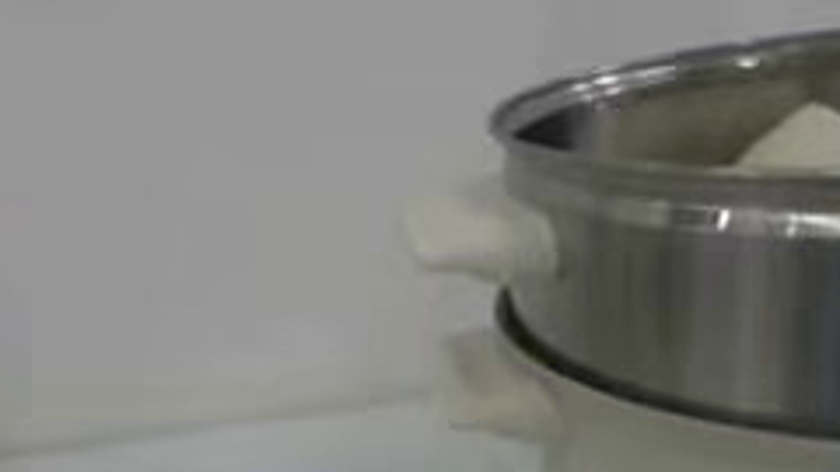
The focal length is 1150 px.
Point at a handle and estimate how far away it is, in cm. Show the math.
Location: (477, 232)
Endpoints: (411, 246), (549, 223)
Apparent size = √((549 − 411)² + (246 − 223)²) = 140 px
Real size ≈ 4.7 cm
Depth = focal length × real size / apparent size = 1150 × 4.7 / 140 = 38.6 cm
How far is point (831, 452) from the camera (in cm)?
31.1
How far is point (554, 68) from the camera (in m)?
0.675
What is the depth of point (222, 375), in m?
0.742
